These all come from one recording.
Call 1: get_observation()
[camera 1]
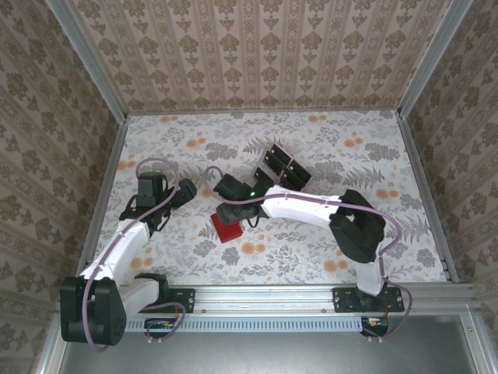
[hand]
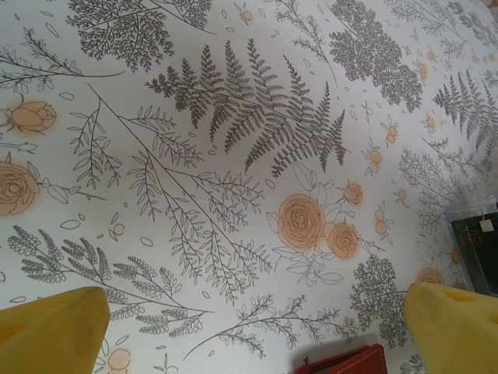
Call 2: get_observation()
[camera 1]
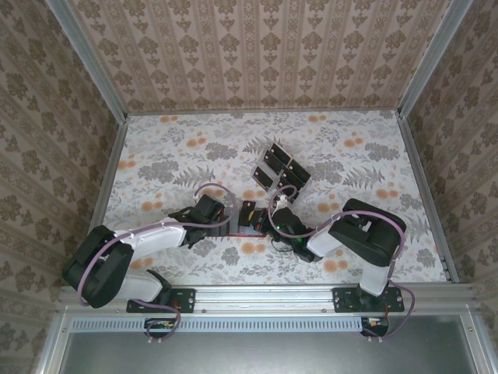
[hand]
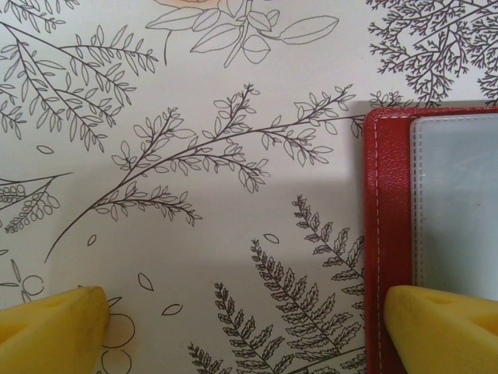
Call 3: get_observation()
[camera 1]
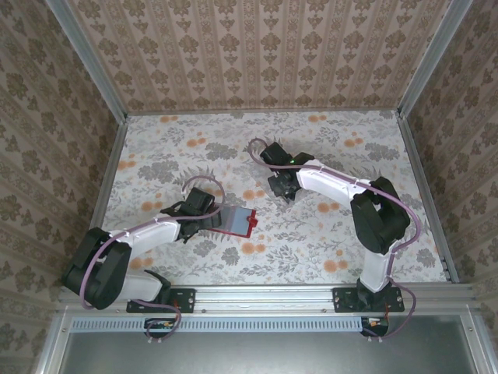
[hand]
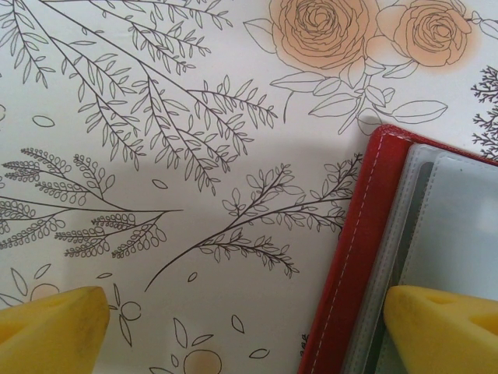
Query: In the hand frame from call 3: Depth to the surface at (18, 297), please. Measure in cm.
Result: 10.2 cm
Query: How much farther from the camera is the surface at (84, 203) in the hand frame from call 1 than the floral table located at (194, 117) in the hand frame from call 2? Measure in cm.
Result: 6.2 cm
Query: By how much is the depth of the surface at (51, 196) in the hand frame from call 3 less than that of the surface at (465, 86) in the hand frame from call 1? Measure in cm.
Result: 24.4 cm
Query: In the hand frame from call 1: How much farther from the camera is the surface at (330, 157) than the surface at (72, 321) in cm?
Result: 17.0 cm
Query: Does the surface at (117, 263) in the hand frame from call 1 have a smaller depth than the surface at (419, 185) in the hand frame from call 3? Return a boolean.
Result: false
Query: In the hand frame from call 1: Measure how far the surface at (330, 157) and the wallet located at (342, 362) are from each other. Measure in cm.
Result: 14.8 cm
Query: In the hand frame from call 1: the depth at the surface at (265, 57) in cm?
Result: 23.0 cm
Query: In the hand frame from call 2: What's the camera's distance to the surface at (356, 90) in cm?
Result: 10.0 cm
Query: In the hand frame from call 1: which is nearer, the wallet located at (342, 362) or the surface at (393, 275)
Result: the wallet located at (342, 362)
